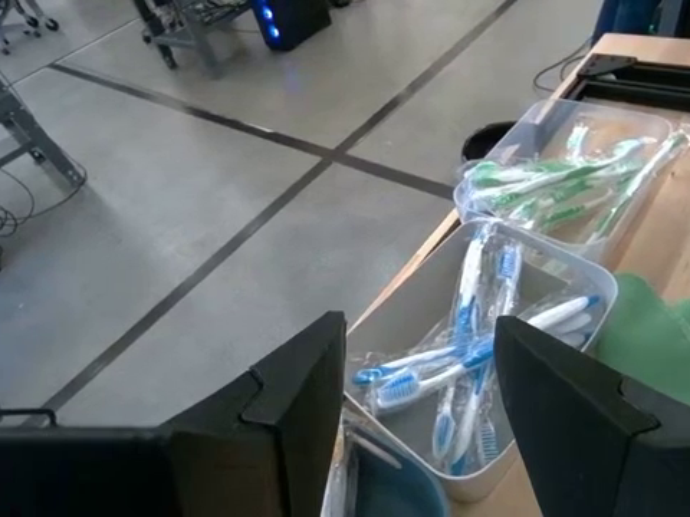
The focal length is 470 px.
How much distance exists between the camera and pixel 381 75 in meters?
2.774

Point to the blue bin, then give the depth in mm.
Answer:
[398, 490], 325 mm

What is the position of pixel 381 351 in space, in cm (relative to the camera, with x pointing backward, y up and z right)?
(-36.5, -7.3, 3.0)

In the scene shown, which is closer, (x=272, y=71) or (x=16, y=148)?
(x=16, y=148)

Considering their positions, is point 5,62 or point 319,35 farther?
point 5,62

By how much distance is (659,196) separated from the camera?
473 millimetres

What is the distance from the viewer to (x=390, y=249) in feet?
5.733

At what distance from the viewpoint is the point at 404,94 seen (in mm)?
2539

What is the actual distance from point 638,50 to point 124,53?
178.54 inches

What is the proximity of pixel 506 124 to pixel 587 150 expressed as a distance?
0.318 ft

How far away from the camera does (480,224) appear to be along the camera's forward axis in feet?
1.290

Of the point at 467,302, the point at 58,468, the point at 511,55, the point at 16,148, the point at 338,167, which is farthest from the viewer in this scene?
the point at 16,148

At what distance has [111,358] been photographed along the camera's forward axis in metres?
1.746

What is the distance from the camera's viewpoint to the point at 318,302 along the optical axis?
1.664 metres

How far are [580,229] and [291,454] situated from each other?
1.419 feet

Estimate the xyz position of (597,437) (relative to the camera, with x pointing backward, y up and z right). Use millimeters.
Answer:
(-63, -25, 36)

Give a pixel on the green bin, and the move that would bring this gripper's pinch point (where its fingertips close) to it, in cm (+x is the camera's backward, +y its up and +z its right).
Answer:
(572, 164), offset (-33.5, 11.3, 20.7)

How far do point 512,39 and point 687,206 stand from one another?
2.585m

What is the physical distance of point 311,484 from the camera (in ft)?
0.252
